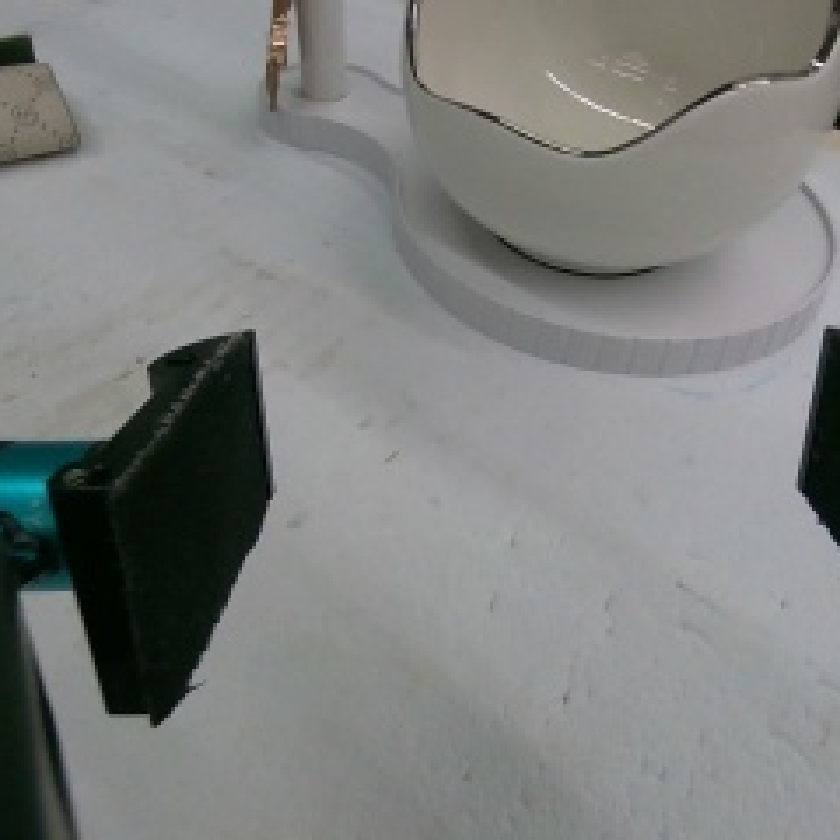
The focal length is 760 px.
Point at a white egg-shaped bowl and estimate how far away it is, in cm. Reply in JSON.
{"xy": [621, 117], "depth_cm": 29.0}
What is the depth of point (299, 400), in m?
0.223
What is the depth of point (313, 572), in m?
0.185
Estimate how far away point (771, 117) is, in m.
0.193
